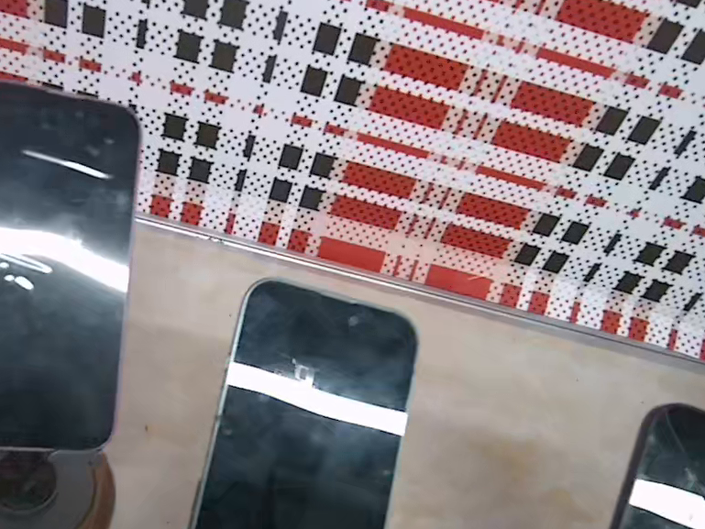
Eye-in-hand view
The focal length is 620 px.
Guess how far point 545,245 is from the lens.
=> About 667mm from the camera.
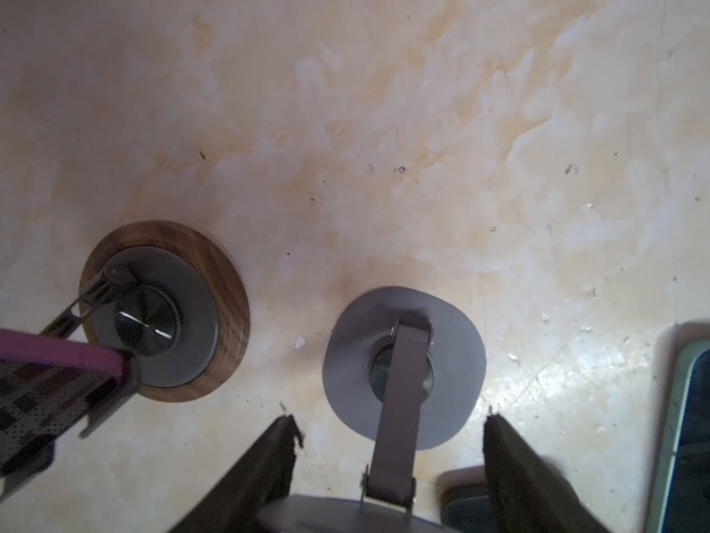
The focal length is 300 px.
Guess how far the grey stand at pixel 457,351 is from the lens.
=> About 151mm from the camera.
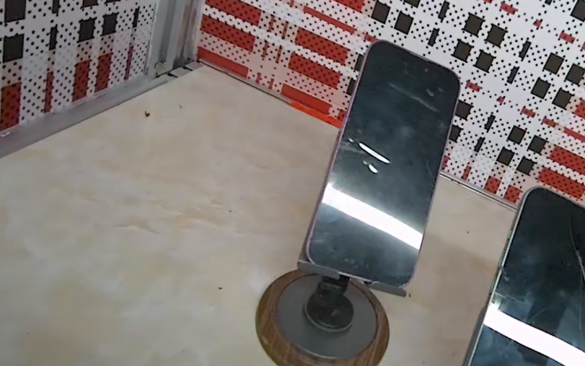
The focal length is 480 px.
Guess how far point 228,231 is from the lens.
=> About 424mm from the camera.
